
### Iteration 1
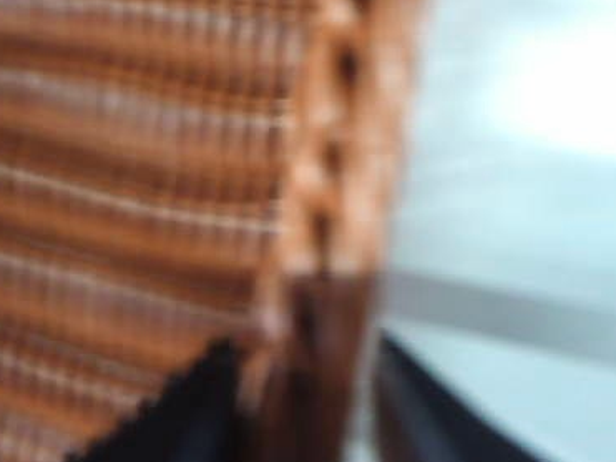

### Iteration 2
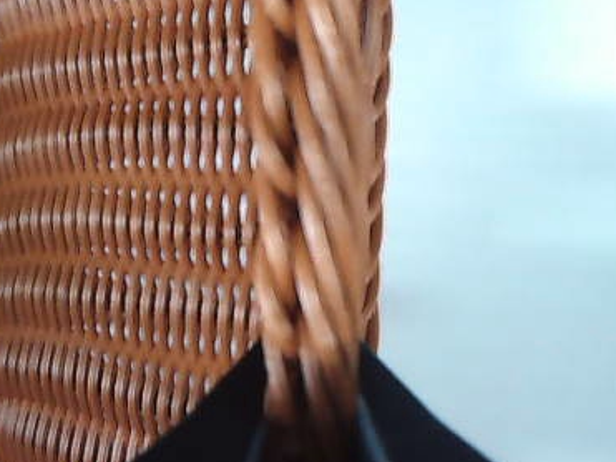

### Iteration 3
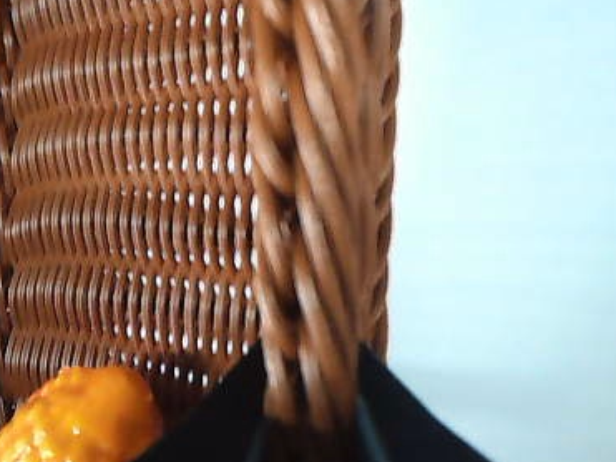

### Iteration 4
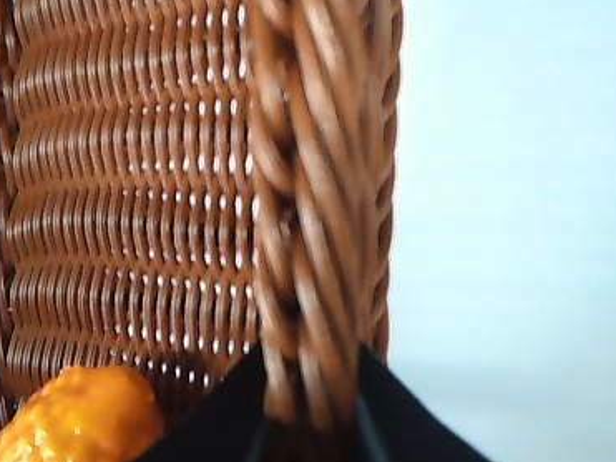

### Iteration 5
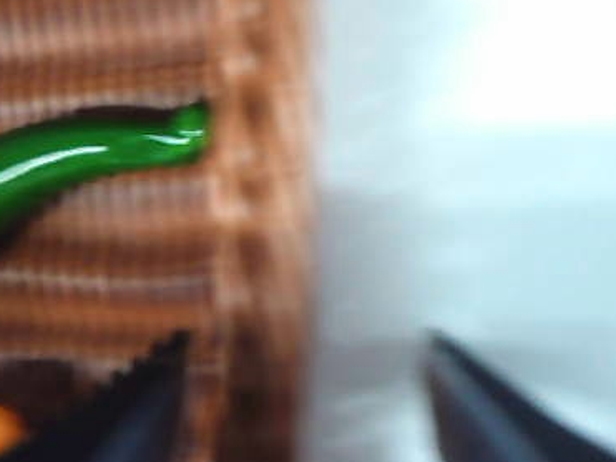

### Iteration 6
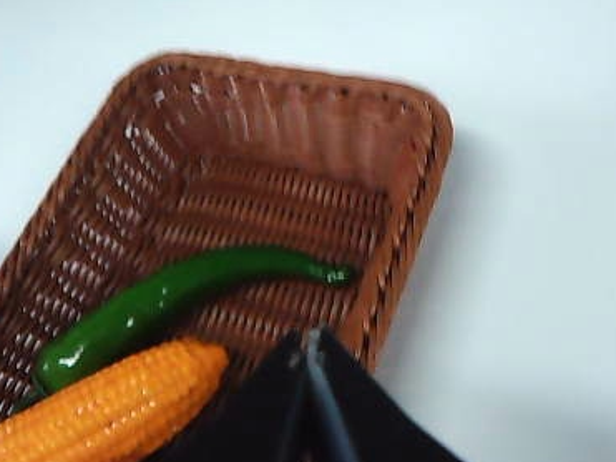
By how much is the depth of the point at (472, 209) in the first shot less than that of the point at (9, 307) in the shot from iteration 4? 7.5 centimeters
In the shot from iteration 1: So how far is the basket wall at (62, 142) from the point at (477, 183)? 10.1 centimeters
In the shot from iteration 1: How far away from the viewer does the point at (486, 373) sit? 16.9 centimeters
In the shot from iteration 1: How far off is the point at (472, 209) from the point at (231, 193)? 5.5 centimeters
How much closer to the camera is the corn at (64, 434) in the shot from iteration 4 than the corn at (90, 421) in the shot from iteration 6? 15.3 centimeters
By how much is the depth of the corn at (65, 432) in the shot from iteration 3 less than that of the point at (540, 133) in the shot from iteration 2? 10.6 centimeters
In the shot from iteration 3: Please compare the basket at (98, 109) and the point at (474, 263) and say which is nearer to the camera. the basket at (98, 109)
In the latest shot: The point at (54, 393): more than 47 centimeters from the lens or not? no
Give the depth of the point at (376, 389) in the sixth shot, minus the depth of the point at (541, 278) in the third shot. -19.3 centimeters
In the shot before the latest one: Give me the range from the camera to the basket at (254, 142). 12.4 centimeters
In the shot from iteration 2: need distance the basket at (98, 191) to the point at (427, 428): 15.7 centimeters
